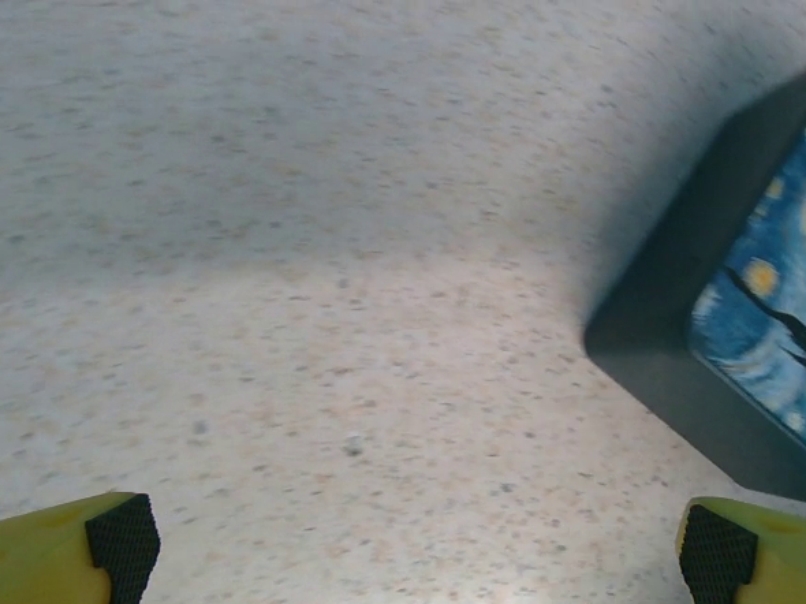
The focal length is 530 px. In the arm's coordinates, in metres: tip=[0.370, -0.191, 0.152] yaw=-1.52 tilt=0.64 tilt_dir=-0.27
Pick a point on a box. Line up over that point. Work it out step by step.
Box: pixel (773, 299)
Spot straight below the gripper: (340, 447)
Offset right in the picture ≈ 0.148 m
Offset up in the picture ≈ 0.057 m
Picture right, in the arm's axes = (cos(yaw), sin(yaw)) = (cos(-1.52), sin(-1.52)) = (0.051, -0.999)
Picture up, in the arm's axes = (-sin(yaw), cos(yaw)) = (0.999, 0.051)
Move = offset right × picture right + offset up × picture up = 0.148 × (0.051, -0.999) + 0.057 × (0.999, 0.051) = (0.064, -0.145) m
Target = tip + move = (0.370, -0.191) + (0.064, -0.145) = (0.434, -0.336) m
Distance to move = √(0.064² + (-0.145)²) = 0.158 m
Lined up before moving (within 0.02 m)? 0.158 ≥ 0.02, so no
